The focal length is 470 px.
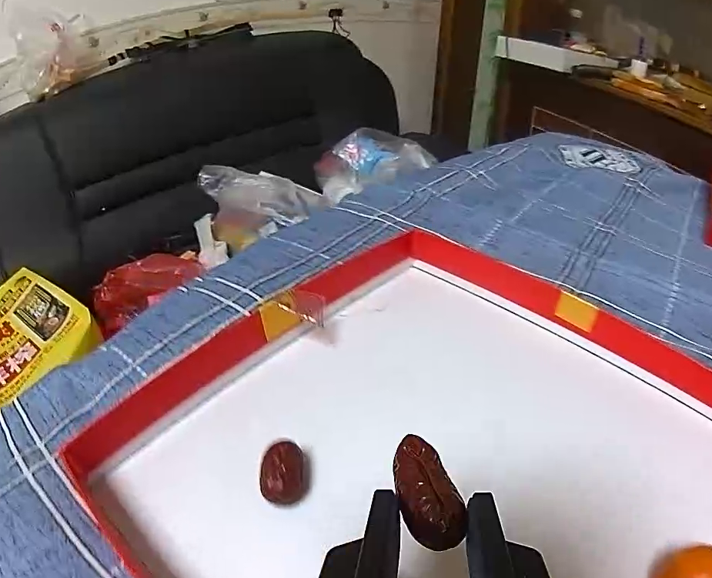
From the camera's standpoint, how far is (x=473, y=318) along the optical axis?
28.4 cm

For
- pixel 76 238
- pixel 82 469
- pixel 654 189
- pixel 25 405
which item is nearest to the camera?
pixel 82 469

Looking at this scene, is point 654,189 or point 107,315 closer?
point 654,189

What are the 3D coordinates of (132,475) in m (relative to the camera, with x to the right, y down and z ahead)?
(-0.105, 0.078, 0.188)

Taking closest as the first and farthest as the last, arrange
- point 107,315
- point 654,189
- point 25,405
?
point 25,405 < point 654,189 < point 107,315

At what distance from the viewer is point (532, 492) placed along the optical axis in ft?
0.590

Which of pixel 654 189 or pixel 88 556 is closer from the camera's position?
pixel 88 556

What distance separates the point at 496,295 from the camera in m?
0.297

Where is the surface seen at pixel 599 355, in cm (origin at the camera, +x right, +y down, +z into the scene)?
(14.5, 3.6, 25.5)

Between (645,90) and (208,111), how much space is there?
0.941m

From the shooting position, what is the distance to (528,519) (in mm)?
169

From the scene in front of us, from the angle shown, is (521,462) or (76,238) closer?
(521,462)

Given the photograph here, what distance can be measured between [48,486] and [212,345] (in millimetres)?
108

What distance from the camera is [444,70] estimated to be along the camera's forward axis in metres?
1.311

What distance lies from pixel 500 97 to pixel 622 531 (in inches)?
48.54

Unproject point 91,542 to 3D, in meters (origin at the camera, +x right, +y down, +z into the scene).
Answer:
(-0.118, 0.098, 0.158)

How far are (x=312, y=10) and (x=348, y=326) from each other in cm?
130.3

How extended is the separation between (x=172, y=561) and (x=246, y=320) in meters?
0.123

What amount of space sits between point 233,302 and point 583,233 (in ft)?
1.001

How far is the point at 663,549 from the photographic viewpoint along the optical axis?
0.488 ft

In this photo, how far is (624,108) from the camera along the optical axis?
0.837 metres

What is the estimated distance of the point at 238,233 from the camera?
2.834 feet

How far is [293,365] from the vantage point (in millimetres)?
247
